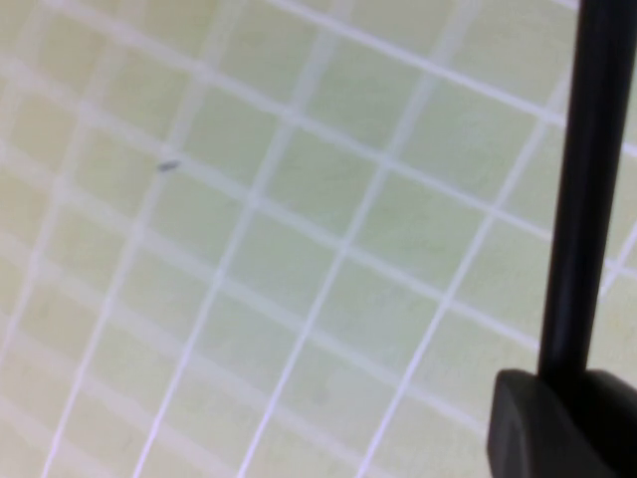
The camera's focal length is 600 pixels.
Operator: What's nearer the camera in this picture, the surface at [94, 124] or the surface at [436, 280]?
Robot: The surface at [436, 280].
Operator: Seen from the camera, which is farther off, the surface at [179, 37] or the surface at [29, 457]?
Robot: The surface at [29, 457].
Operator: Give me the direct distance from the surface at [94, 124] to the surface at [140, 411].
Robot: Approximately 141 millimetres.
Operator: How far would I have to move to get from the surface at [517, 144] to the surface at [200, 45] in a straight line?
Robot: Approximately 144 millimetres.
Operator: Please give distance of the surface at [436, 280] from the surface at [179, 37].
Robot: Approximately 157 millimetres.
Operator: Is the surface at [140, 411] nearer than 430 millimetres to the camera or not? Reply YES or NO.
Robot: YES.
